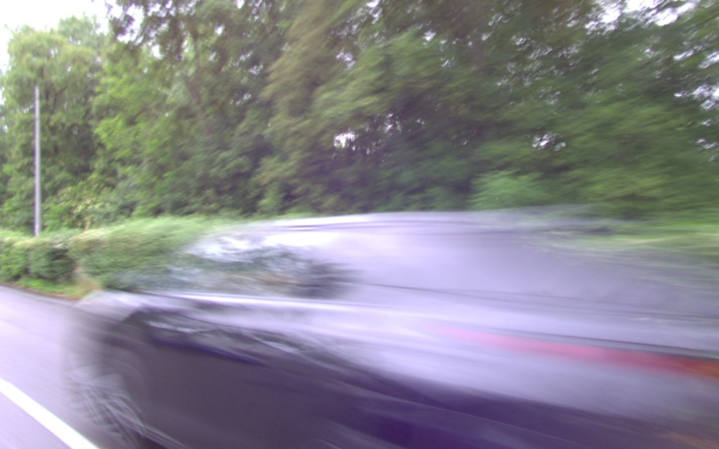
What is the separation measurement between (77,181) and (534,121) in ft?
111

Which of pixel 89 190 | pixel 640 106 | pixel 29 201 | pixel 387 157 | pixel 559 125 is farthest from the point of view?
pixel 29 201

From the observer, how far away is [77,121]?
33580 millimetres

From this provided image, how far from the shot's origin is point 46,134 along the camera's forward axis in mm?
34347

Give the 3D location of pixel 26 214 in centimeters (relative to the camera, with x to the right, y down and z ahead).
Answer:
(-2336, -68, 3376)

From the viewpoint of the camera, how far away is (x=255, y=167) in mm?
21071

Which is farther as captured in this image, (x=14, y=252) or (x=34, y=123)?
(x=34, y=123)

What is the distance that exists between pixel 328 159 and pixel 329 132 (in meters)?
1.00

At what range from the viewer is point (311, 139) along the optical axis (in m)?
15.9

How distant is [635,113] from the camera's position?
12.1m

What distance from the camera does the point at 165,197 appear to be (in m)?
21.2

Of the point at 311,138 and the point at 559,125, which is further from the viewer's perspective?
the point at 311,138

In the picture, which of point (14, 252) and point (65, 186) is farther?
point (65, 186)

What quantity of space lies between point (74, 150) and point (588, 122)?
3451 cm

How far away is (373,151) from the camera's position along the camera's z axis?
69.4 ft

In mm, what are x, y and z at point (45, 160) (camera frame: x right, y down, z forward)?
(-22052, -4414, 33835)

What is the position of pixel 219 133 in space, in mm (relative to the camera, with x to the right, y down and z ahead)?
(-5968, -3782, 20616)

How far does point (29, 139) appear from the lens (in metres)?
32.4

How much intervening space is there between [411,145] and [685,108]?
28.0 ft

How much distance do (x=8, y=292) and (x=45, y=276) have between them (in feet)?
5.65

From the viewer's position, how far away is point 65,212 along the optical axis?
30.1 metres

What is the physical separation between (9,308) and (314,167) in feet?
31.8

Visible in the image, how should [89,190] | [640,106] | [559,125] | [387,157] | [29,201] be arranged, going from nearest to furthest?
1. [640,106]
2. [559,125]
3. [387,157]
4. [89,190]
5. [29,201]
